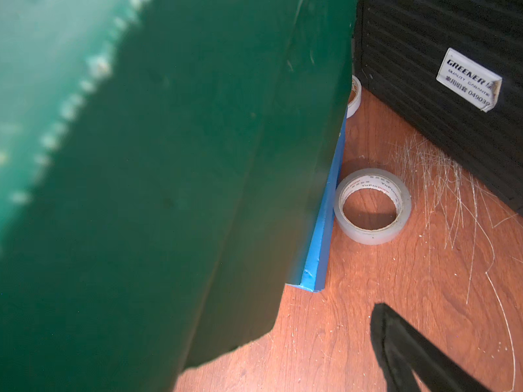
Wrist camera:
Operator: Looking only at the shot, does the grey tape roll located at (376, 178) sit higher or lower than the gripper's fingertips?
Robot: In the shot, the grey tape roll located at (376, 178) appears higher than the gripper's fingertips.
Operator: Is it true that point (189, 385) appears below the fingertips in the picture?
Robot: Yes.
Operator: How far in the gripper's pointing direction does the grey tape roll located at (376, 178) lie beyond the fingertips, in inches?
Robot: The forward offset of the grey tape roll located at (376, 178) from the gripper's fingertips along the approach axis is 9.4 inches.
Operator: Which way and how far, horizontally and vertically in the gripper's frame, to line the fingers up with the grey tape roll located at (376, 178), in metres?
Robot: Aligning the claw with the grey tape roll located at (376, 178) in the gripper's frame takes 0.160 metres to the right and 0.039 metres down.
